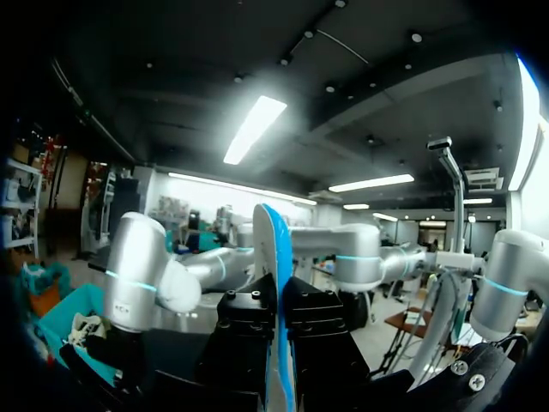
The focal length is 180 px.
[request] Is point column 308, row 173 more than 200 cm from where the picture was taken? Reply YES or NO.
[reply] YES
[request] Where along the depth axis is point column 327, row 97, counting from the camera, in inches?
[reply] Somewhere near 80.1 in.
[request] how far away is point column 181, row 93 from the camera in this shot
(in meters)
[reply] Maybe 2.052 m.
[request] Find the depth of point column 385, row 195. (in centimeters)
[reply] About 470.2 cm from the camera.
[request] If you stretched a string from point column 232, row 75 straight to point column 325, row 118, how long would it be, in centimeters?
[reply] My estimate is 139.5 cm.
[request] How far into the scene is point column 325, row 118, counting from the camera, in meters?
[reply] I'd say 2.265 m.
